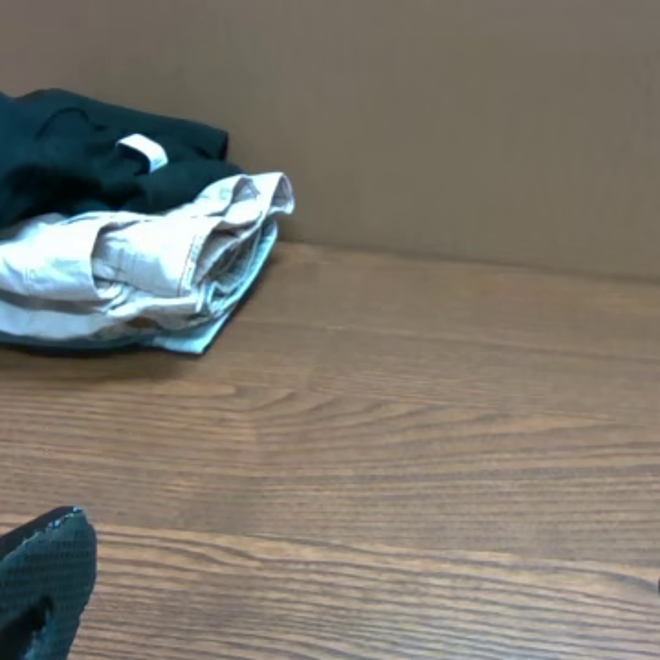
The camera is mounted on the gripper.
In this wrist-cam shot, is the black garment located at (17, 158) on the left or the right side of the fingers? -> The answer is left.
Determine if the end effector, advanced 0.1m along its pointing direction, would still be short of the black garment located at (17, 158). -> yes
